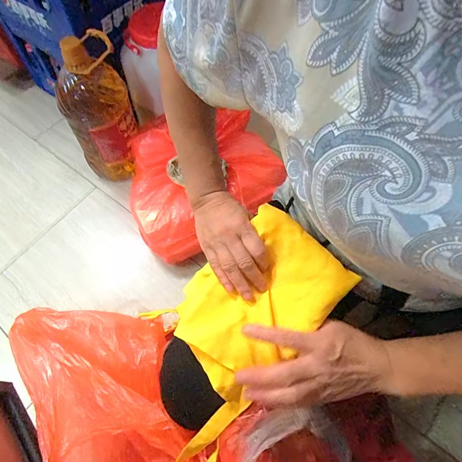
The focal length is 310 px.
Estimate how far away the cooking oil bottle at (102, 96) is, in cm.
75.2
